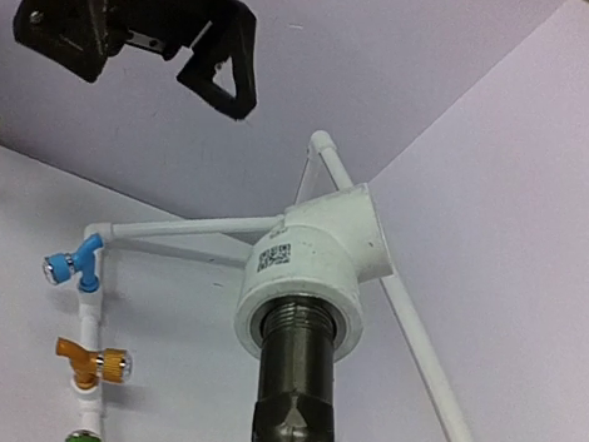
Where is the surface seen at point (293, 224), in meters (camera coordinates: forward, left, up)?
(0.139, 0.000, -0.001)

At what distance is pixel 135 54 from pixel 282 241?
0.65 m

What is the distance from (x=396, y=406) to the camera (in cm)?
71.2

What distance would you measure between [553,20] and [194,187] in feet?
2.77

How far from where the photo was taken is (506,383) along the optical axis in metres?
0.59

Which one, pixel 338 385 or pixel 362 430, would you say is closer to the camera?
pixel 362 430

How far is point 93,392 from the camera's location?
461 millimetres

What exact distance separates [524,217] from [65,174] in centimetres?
83.5

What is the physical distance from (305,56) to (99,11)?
0.61 metres

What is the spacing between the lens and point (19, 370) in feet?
1.49

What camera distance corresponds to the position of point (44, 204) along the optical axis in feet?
2.17

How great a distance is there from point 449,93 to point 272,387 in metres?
0.88

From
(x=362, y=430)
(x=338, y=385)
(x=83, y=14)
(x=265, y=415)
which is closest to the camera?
(x=265, y=415)

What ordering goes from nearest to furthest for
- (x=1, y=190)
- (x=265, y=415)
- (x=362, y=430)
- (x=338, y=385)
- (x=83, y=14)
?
1. (x=265, y=415)
2. (x=83, y=14)
3. (x=1, y=190)
4. (x=362, y=430)
5. (x=338, y=385)

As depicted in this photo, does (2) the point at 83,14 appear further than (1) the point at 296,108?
No

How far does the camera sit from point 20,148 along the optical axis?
712 mm

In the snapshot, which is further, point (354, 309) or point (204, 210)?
point (204, 210)

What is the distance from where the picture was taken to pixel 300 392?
9.3 centimetres

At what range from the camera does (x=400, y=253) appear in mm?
848

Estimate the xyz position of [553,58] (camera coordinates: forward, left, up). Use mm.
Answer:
(713, -511, 331)

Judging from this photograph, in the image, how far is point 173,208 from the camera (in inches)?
35.82

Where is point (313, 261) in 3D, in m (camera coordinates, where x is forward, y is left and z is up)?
(0.122, -0.006, -0.011)

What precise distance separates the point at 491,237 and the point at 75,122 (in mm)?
776
